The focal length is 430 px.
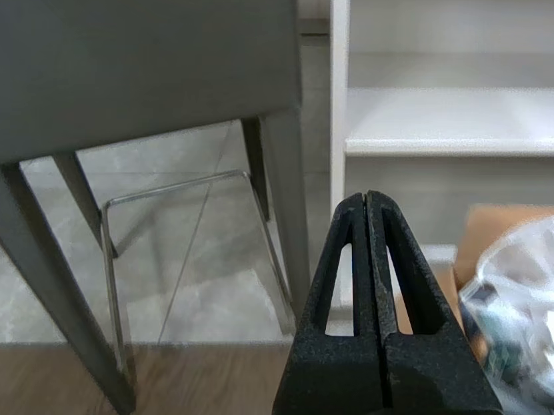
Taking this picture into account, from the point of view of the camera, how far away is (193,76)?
0.462m

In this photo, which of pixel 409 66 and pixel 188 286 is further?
pixel 188 286

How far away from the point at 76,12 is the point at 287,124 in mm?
236

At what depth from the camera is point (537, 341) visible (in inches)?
21.98

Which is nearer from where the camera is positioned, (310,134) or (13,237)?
(13,237)

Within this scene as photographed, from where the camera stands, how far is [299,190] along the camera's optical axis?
1.937 feet

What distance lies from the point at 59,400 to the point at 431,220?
0.824 meters

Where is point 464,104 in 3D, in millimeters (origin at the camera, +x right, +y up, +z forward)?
(288, 158, 630)

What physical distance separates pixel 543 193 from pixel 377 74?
0.562 metres

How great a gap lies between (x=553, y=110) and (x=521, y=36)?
9.56 inches

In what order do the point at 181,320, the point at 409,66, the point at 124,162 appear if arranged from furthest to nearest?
the point at 124,162, the point at 181,320, the point at 409,66

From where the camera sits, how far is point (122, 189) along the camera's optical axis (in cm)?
132.8

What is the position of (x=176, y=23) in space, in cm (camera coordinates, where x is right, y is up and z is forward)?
(-9.4, 17.5, 42.7)

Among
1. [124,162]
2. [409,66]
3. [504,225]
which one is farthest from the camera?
[124,162]

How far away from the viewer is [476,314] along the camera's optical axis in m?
0.583

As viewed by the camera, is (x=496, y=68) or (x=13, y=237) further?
(x=496, y=68)

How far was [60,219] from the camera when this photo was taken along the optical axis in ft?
4.078

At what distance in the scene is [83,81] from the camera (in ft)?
1.441

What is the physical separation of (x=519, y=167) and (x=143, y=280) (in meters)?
0.925

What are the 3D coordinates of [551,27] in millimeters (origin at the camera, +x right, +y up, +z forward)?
(510, 338, 743)

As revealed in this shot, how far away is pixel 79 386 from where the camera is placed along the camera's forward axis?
84.4cm

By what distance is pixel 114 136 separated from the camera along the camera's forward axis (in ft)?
1.577

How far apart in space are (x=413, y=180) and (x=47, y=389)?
878mm
